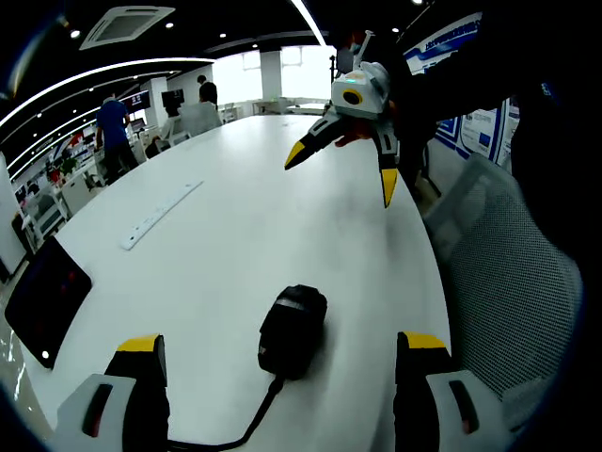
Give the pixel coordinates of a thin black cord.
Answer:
(261, 411)

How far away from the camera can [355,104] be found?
21.5 centimetres

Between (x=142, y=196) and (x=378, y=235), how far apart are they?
0.66 m

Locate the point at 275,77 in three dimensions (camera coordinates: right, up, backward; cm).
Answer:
(-41.6, 427.5, -406.5)

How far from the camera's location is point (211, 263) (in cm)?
29.3

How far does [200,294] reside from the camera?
0.822 feet

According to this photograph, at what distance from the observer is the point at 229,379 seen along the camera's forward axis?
169mm

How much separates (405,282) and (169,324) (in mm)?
338

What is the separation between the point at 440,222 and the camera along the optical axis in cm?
32.7

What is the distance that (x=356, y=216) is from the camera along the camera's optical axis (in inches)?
15.08

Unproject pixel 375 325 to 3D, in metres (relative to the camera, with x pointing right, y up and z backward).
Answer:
(0.105, -0.107, -0.214)

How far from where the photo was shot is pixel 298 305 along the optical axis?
0.489 feet

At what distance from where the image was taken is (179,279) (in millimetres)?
269

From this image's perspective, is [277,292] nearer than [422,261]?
Yes

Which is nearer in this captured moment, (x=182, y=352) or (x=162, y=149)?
(x=182, y=352)

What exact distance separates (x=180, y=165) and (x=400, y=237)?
2.561 feet

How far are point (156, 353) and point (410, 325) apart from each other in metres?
0.27

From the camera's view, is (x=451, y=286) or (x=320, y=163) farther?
(x=320, y=163)
